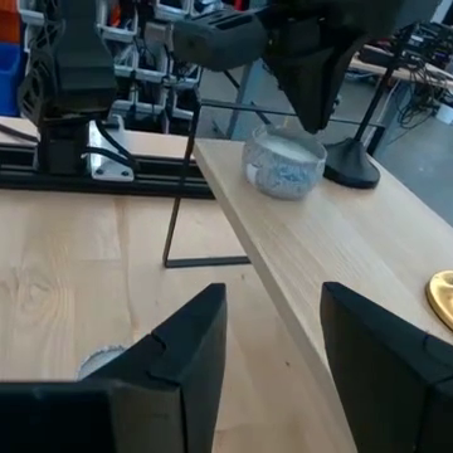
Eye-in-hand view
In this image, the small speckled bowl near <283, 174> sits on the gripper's right.
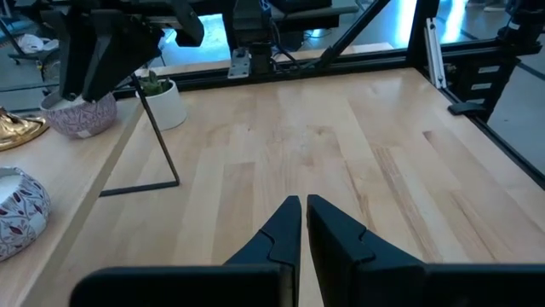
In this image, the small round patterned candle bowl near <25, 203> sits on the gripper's left.
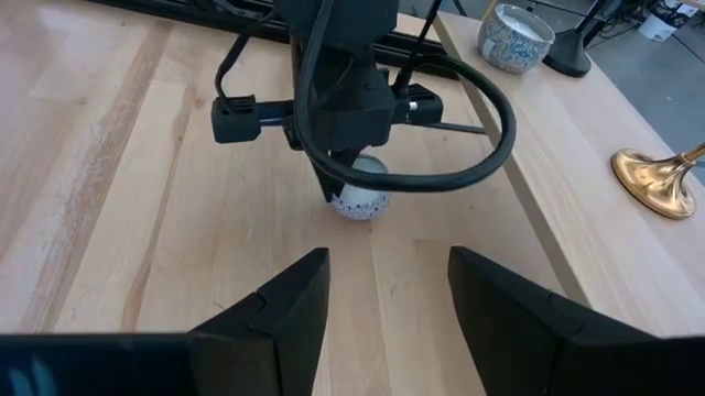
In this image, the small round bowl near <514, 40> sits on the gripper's right.
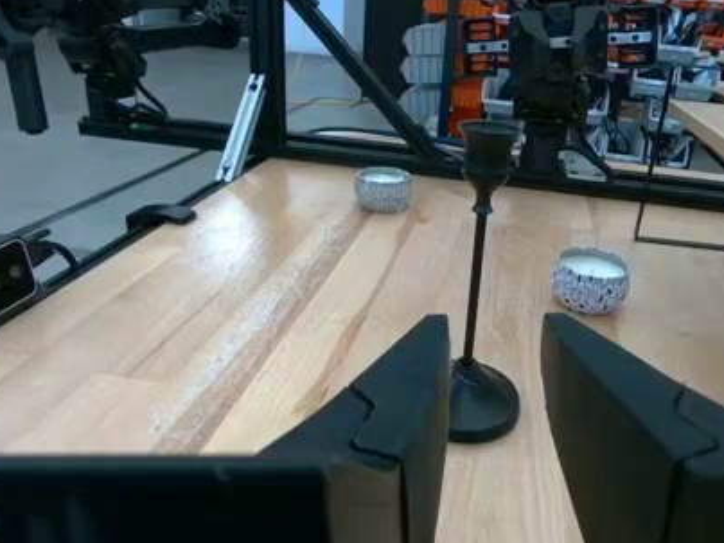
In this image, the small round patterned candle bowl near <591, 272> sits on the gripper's right.
